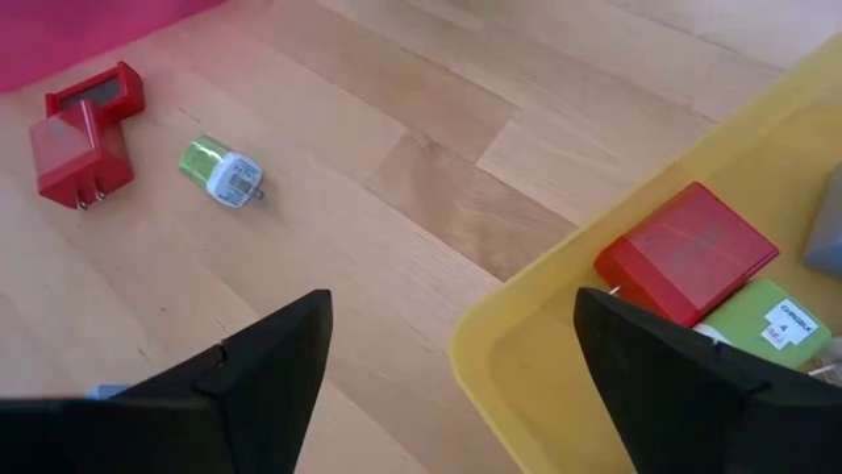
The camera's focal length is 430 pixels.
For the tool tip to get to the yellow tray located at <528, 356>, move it 4 centimeters to the right, 7 centimeters down and 8 centimeters forward.
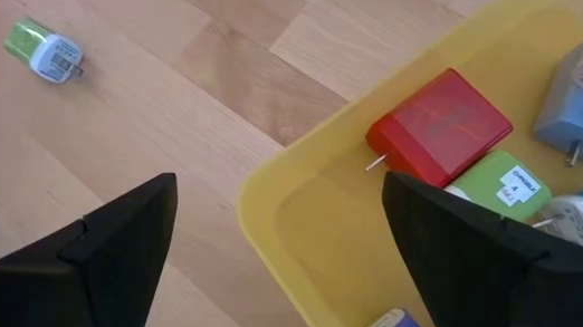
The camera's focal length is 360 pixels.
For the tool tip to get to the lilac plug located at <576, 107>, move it 15 centimeters to the right, 0 centimeters up and 8 centimeters forward.
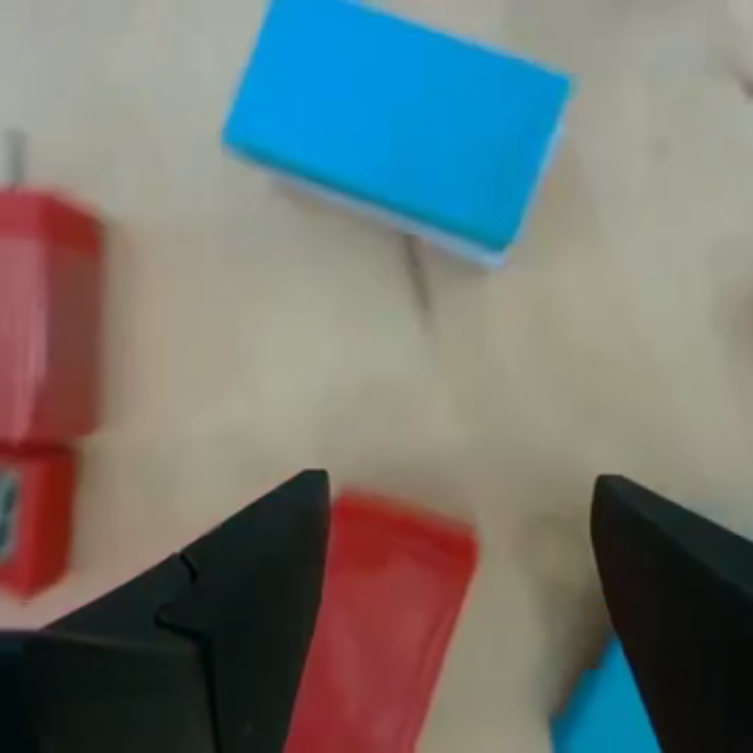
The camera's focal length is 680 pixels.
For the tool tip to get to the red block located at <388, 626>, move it 1 centimeter to the left, 5 centimeters down and 3 centimeters forward.
